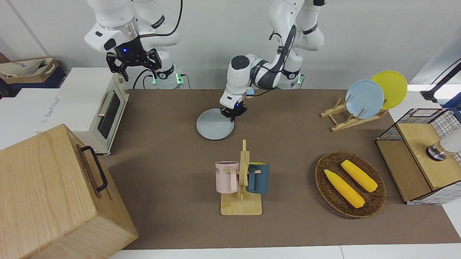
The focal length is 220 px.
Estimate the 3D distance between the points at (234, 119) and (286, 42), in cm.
42.8
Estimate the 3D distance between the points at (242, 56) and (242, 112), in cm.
29.6
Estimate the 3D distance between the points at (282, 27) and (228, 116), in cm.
44.6
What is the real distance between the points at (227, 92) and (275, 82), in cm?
19.9
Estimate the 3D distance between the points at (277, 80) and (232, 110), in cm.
25.2
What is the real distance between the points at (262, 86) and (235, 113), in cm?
21.3
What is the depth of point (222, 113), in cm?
101.6
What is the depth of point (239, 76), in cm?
82.1
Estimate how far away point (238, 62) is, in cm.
81.2
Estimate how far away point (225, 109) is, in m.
1.007
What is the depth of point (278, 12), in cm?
80.8
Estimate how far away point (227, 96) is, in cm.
90.5
